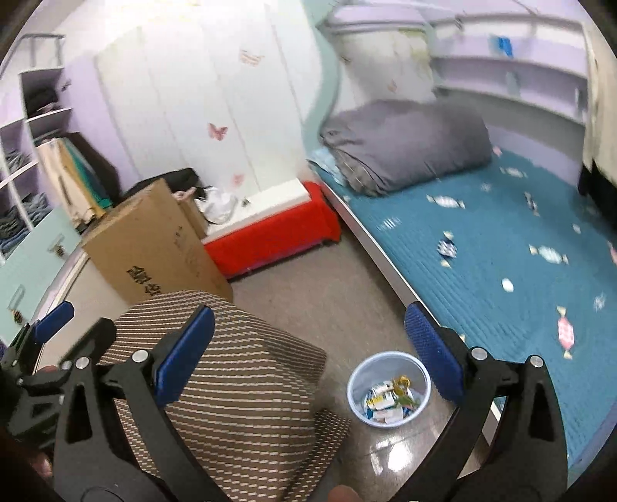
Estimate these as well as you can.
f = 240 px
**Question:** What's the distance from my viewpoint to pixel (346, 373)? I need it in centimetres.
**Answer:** Depth: 88.6 cm.

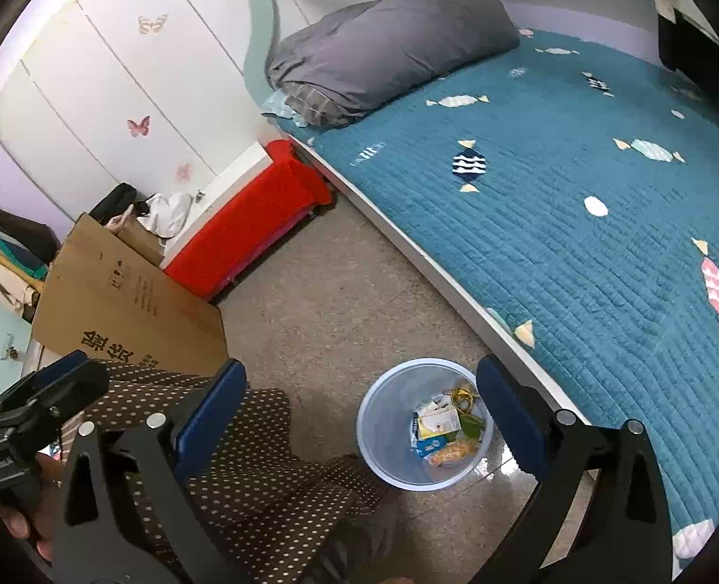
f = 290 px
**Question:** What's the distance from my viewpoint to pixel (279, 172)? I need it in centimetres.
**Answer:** Depth: 105.9 cm.

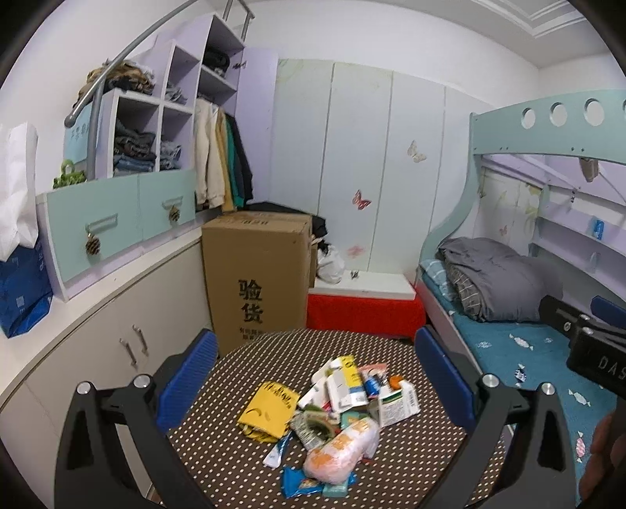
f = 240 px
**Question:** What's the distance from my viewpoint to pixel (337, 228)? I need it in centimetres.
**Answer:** Depth: 165.1 cm.

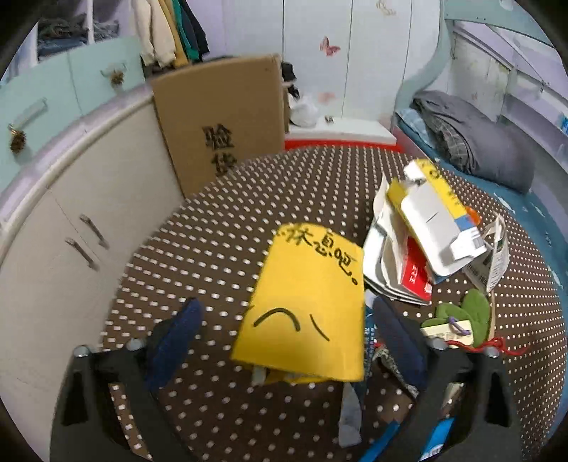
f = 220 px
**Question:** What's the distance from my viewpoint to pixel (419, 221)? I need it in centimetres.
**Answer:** Depth: 14.6 cm.

